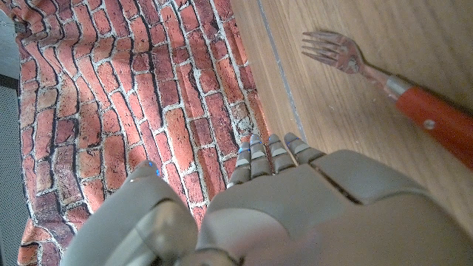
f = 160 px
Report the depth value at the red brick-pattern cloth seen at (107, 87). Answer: 23.4 inches
